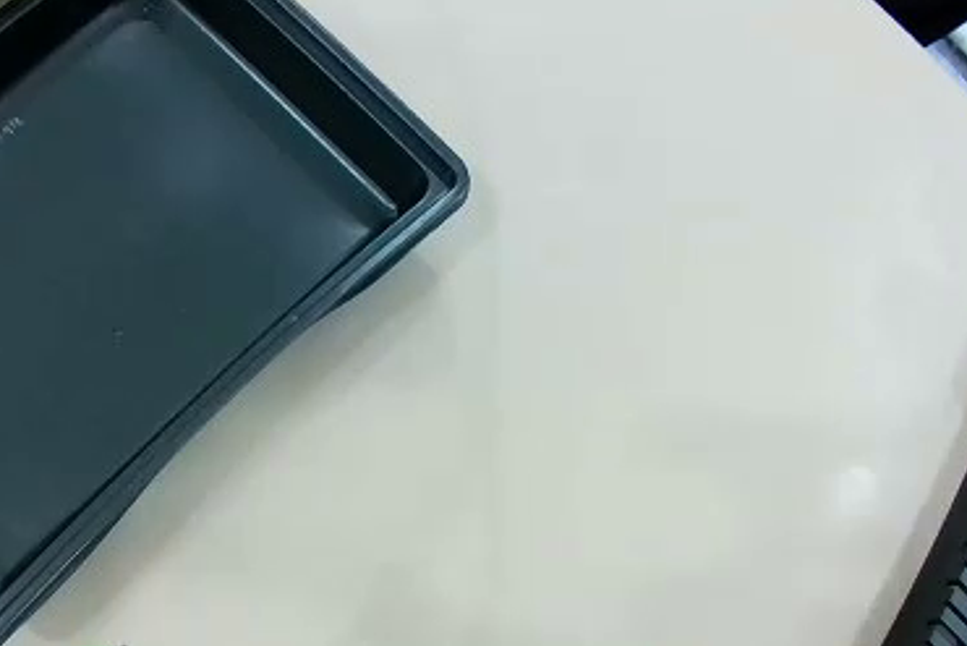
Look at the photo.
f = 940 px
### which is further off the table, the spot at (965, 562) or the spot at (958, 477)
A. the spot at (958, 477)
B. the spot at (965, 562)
B

